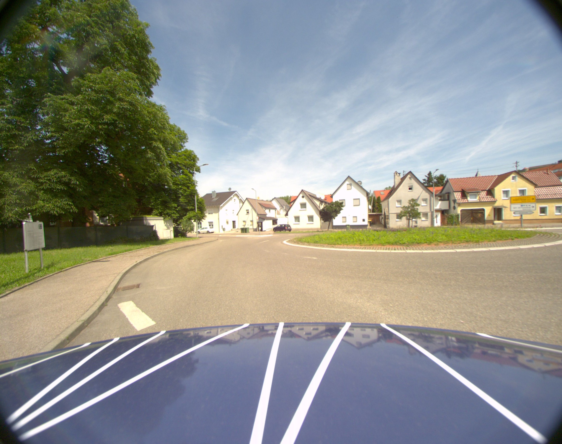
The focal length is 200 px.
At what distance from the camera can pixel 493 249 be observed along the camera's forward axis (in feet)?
22.8

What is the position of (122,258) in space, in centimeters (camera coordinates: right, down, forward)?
(-856, 182, 1055)

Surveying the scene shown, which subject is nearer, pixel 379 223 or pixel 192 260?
pixel 192 260

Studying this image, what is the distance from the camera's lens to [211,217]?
147 ft

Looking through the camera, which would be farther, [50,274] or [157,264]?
[157,264]

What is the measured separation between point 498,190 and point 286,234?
31.4 m

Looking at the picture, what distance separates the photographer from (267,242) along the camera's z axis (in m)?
16.5

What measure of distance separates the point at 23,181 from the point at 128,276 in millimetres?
9917

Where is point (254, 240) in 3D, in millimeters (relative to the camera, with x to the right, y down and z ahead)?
(-2649, 1610, 18871)

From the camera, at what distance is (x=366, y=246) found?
9374mm

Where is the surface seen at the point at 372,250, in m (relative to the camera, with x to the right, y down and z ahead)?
(3.87, 1.11, 8.44)

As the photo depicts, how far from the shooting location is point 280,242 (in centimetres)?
1610

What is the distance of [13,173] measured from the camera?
10308 millimetres

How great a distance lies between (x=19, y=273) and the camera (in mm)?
6739

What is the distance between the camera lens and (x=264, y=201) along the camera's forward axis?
47377 millimetres

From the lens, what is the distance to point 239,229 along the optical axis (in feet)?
140

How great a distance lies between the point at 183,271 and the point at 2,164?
14.5 metres

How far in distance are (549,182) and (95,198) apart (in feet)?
174

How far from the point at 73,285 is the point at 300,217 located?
33.0 meters

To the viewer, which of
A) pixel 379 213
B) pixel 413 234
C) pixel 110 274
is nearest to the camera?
pixel 110 274

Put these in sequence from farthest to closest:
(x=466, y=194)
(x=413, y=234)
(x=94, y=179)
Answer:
(x=466, y=194) > (x=94, y=179) > (x=413, y=234)

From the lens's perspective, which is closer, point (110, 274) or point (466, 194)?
point (110, 274)

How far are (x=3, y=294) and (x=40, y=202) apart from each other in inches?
378
